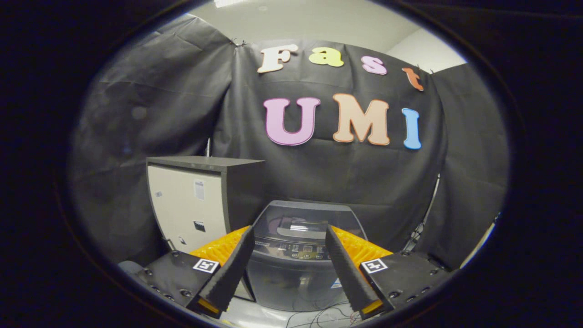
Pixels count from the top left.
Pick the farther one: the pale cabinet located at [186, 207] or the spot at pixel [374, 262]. pale cabinet located at [186, 207]
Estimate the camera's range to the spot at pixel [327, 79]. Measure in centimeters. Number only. 69.2
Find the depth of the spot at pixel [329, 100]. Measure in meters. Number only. 0.708
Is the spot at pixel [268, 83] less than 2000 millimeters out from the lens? yep
